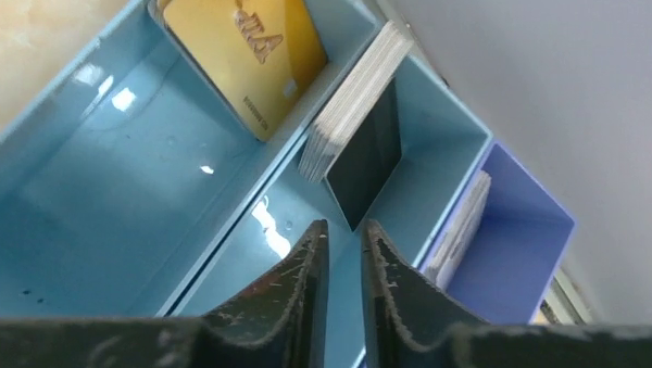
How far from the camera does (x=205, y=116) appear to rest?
0.779ft

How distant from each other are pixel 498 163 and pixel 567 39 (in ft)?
0.267

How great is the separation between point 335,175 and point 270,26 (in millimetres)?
70

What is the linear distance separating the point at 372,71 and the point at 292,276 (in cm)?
10.5

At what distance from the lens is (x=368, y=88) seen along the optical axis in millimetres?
179

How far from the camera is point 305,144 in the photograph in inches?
7.87

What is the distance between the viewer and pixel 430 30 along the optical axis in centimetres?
32.9

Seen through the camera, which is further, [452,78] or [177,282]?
[452,78]

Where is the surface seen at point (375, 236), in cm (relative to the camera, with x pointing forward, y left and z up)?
(12.4, -1.3, -1.4)

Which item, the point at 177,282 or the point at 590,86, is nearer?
the point at 177,282

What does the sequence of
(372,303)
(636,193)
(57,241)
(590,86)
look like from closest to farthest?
(372,303), (57,241), (590,86), (636,193)

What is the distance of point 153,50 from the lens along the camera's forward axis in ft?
0.744

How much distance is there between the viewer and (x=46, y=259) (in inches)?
8.40

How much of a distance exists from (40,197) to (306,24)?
141 mm

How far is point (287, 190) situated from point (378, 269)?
15.7 centimetres

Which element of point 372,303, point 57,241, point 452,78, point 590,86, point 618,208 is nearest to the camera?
point 372,303

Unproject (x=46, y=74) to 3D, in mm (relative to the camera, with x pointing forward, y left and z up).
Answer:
(214, 124, 49)

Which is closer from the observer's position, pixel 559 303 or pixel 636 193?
pixel 636 193

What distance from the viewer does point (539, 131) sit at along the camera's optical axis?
1.020ft

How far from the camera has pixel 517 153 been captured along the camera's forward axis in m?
0.347

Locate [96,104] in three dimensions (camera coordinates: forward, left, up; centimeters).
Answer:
(21.8, 10.4, 3.6)

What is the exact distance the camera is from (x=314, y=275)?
100mm

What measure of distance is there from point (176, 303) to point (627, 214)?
28.2 centimetres
